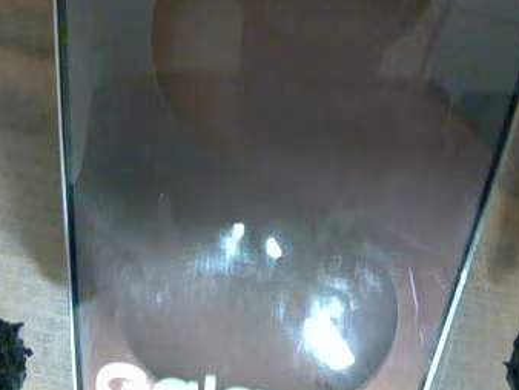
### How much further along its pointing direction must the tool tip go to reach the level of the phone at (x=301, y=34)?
1.8 cm.

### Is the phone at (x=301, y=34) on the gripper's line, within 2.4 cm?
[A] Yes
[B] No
B

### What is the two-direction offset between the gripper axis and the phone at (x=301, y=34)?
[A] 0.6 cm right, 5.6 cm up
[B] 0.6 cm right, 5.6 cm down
A

